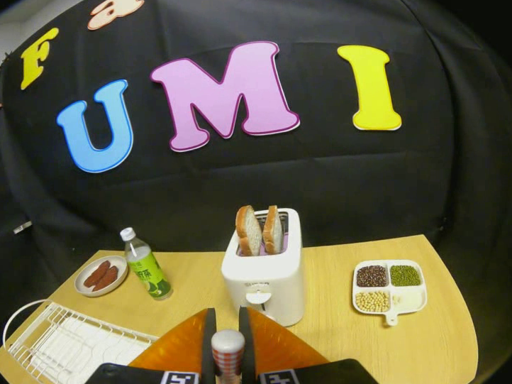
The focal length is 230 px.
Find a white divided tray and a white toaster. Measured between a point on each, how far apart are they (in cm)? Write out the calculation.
White divided tray: at (405, 295), depth ≈ 32.1 cm
White toaster: at (263, 277), depth ≈ 31.0 cm
Gap in the image plane ≈ 29.3 cm
Depth gap = 32.1 - 31.0 = 1.1 cm
Straight-line distance = √(gap in the image plane² + depth gap²) = √(29.3² + 1.1²) = 29.3 cm
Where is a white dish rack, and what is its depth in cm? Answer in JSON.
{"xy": [68, 341], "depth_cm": 38.8}
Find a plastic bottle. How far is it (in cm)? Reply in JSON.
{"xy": [140, 258], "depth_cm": 45.6}
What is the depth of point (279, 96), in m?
0.50
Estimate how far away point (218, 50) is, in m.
0.46
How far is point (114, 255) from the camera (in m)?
0.77
